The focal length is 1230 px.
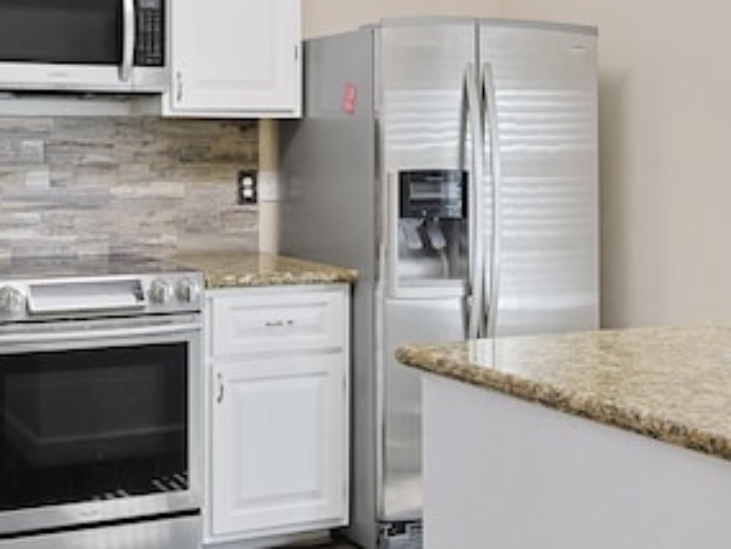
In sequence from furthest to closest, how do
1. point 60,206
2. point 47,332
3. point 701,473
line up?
point 60,206, point 47,332, point 701,473

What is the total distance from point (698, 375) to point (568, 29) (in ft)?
7.59

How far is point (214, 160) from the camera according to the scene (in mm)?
4327

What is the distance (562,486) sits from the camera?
6.18ft

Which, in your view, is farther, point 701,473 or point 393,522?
point 393,522

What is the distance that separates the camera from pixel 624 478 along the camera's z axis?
5.83 feet

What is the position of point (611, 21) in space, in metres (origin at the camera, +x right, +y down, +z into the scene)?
(0.86, -0.89, 4.38)

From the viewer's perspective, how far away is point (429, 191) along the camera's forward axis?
12.6 ft

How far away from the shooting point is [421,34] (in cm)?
379

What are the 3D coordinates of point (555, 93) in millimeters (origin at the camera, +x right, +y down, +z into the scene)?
(608, -588, 4040)

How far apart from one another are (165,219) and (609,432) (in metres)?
2.69

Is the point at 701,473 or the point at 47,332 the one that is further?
the point at 47,332

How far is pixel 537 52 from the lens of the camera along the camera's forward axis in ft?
13.1

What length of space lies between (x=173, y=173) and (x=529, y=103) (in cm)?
124

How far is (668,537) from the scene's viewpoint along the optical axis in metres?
1.72

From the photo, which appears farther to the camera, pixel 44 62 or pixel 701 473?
pixel 44 62

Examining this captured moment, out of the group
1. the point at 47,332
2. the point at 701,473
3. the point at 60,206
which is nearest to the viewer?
the point at 701,473

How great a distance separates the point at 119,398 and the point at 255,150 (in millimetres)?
1218

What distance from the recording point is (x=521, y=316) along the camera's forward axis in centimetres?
404

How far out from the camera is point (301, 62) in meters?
4.11

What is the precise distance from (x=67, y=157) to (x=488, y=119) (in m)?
1.40

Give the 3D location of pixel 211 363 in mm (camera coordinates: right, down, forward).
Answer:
(-469, 269, 3733)

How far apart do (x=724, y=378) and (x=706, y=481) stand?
306mm
